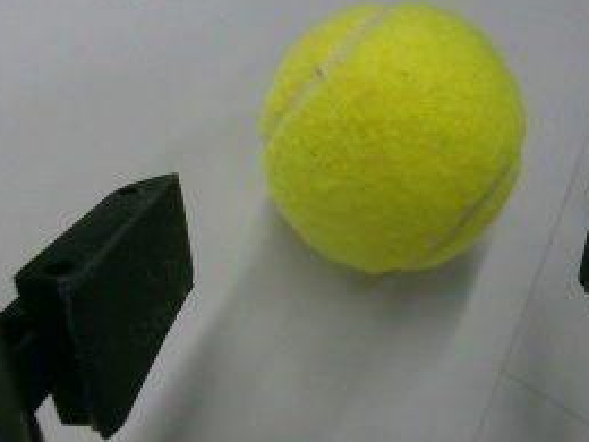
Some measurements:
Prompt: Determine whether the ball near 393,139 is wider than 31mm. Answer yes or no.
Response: Yes.

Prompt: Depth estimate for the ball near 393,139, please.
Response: 3.9in.

